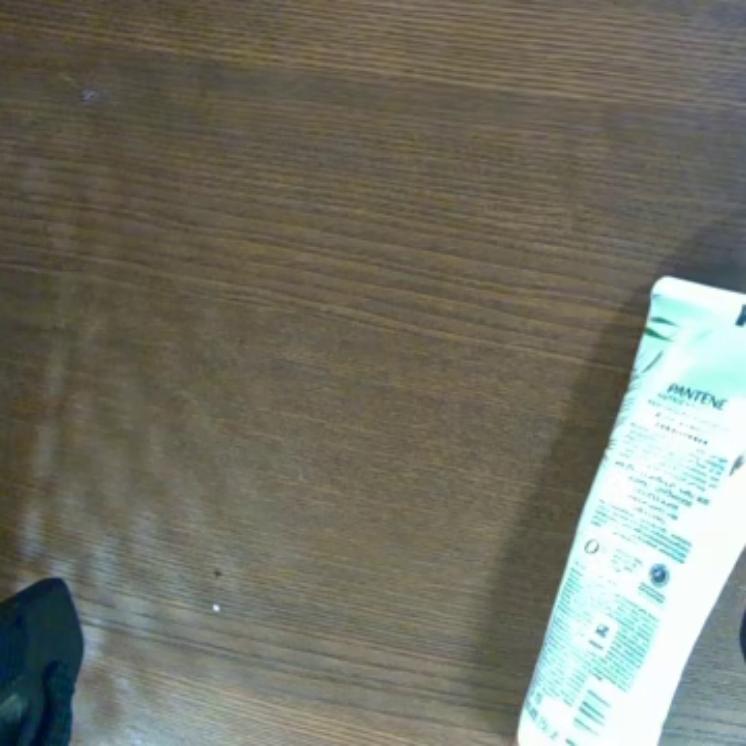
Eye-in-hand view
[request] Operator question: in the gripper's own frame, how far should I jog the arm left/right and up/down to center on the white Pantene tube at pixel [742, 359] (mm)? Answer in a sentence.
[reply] Move 113 mm to the right and 25 mm down.
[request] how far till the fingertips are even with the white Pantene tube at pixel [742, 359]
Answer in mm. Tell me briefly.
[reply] About 139 mm along the axis.
